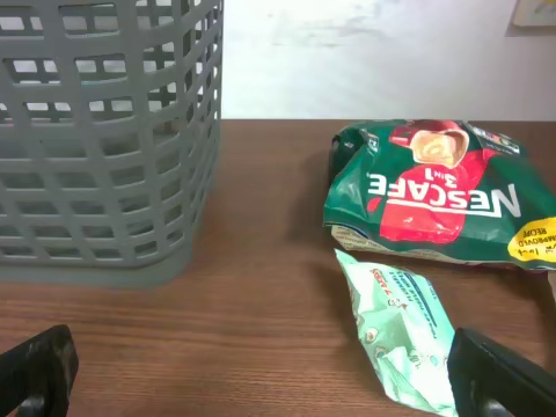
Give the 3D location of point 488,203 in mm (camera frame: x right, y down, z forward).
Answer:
(174, -4, 317)

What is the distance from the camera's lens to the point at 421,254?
1.056 feet

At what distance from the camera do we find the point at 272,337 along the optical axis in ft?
0.927

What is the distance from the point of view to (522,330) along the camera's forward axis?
29.4 cm

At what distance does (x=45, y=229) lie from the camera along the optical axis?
276 millimetres

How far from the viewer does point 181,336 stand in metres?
0.281

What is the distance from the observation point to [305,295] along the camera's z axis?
316mm

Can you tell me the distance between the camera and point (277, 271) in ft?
1.112

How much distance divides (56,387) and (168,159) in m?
0.217

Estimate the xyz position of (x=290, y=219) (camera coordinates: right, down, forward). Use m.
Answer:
(0.012, 0.012, 0.400)

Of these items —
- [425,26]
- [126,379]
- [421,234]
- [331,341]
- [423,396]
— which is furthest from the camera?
[425,26]

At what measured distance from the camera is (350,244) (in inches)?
13.58

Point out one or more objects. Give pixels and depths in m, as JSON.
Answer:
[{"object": "green Nescafe bag", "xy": [440, 198], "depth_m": 0.325}, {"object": "pale green sachet", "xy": [399, 330], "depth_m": 0.247}]

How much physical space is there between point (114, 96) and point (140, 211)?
0.286 feet

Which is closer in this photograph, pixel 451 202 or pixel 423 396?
pixel 423 396

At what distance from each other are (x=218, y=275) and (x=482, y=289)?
0.228 metres

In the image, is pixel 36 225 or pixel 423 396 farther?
pixel 36 225

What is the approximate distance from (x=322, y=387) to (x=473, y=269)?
18.5 cm
